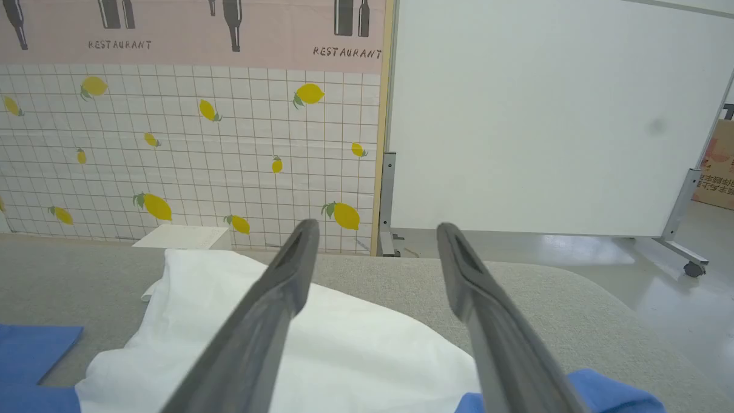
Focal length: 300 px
How far away from the viewer does the white panel seen at (554, 106) sit, in cm? Answer: 93.9 centimetres
Please estimate how far the white panel seen at (554, 106) lies from the lemon-patterned wall seen at (179, 154). I need it in cm. Answer: 116.5 centimetres
Say whether the lemon-patterned wall seen at (179, 154) is located less than 50 centimetres from the camera that shot this. Answer: no
Pick the nearer of the spot at (397, 361) and the spot at (184, 86). Answer: the spot at (397, 361)
In this image, is the spot at (294, 47) over 170 centimetres away from the camera? Answer: no
Which of the spot at (313, 16) and the spot at (269, 299) is the camera farther from? Answer: the spot at (313, 16)
